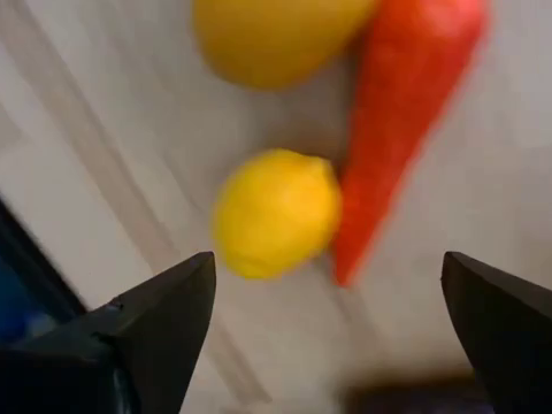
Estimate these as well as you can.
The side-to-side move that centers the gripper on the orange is 0.8 in left.
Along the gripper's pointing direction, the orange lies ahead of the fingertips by 1.6 in.
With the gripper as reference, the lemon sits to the left.
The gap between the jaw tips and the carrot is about 3.0 in.
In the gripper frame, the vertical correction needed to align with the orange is 2.6 in up.
